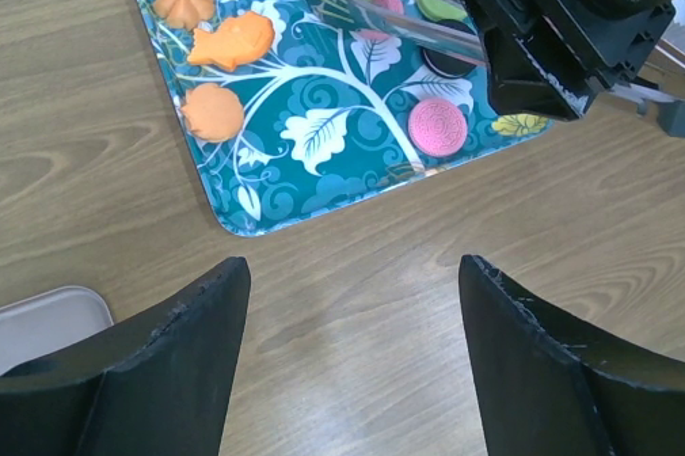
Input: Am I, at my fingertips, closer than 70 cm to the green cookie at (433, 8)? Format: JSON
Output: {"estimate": true}
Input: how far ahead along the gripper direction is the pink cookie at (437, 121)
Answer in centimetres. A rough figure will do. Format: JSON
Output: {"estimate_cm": 21}
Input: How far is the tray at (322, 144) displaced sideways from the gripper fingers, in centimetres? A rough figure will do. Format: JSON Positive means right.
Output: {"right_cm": -2}
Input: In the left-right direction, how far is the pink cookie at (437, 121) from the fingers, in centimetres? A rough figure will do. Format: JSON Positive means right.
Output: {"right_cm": 6}
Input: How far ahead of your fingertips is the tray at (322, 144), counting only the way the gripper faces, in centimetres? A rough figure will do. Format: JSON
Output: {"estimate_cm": 19}
